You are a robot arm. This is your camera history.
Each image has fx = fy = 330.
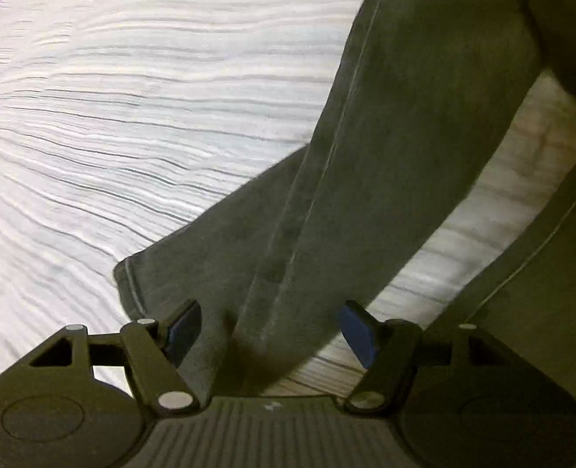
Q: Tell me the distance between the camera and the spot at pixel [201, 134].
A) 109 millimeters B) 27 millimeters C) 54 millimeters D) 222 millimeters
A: D
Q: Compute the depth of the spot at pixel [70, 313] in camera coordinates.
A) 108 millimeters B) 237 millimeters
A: B
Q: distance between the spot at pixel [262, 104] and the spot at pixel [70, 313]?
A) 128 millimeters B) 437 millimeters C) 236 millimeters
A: C
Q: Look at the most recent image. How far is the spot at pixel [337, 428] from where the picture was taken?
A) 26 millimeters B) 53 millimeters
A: B
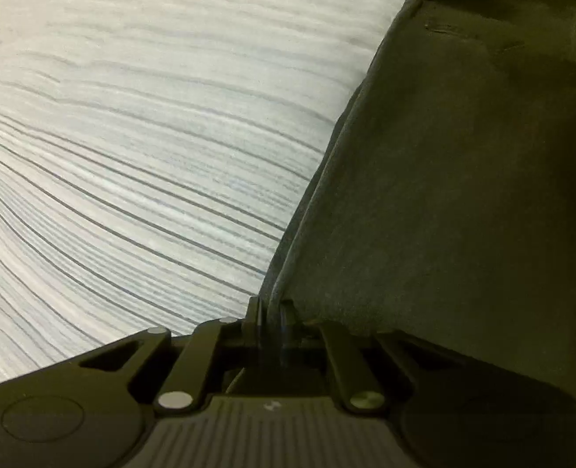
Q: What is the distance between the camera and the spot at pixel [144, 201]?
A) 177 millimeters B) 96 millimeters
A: A
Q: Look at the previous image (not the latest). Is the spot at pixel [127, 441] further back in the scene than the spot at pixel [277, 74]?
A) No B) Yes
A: A
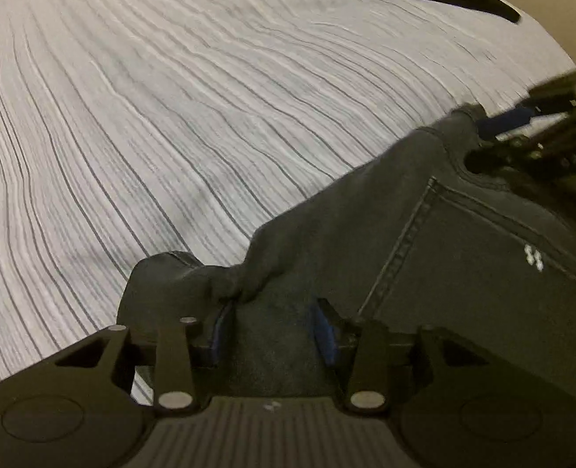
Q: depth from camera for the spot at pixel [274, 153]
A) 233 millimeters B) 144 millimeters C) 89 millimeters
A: A
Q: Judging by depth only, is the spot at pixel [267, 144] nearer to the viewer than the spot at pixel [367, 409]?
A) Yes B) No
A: B
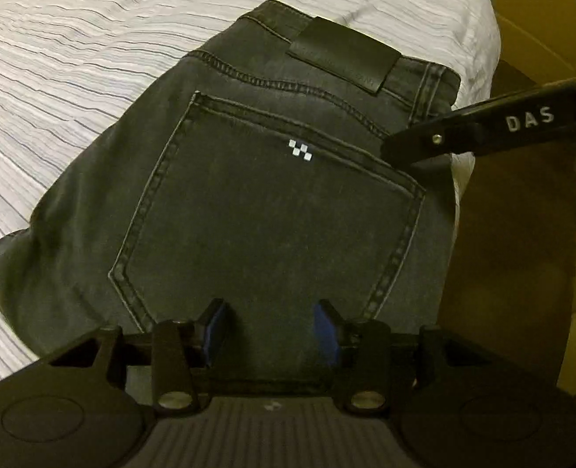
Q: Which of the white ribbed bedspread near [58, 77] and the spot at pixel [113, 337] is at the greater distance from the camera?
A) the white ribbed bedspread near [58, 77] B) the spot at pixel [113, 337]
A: A
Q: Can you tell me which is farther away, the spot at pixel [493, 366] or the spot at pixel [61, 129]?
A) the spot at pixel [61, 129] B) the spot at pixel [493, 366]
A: A
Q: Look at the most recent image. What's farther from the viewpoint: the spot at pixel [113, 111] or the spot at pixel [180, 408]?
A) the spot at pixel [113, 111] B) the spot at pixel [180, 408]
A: A
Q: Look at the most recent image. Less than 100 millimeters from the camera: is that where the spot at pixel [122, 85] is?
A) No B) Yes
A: A
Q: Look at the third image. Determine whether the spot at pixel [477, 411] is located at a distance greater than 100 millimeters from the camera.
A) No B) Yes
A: A
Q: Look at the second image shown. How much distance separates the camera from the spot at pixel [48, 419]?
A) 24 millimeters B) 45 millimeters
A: B
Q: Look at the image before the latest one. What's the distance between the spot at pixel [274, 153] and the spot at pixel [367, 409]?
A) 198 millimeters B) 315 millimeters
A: A
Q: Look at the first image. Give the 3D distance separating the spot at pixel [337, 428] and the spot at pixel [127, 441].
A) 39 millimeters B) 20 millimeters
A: A
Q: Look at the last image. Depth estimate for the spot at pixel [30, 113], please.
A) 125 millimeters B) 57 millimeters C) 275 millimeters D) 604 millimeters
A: C
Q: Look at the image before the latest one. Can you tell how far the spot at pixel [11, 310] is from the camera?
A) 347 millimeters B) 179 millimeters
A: B
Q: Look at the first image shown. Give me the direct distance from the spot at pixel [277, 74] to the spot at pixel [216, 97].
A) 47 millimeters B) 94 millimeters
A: A
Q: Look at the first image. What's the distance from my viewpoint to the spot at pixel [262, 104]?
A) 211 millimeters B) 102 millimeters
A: A
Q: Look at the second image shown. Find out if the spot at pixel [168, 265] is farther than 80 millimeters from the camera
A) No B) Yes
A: B
